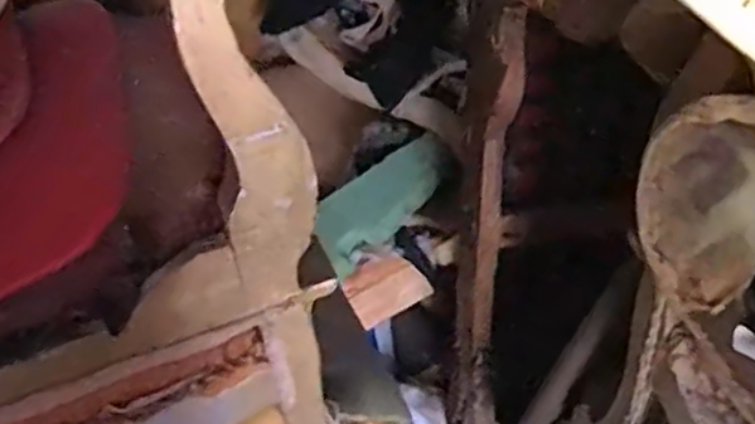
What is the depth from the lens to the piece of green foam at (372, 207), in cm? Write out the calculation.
Edge pixels: (321, 247), (444, 146)
Real span across the line of sight ≈ 30.2 cm
Span in the image = √((444 - 321)² + (247 - 146)²) = 159 px
Focal length ≈ 790 px
Distance = focal length × real span / span in the image = 790 × 30.2 / 159 = 150.1 cm
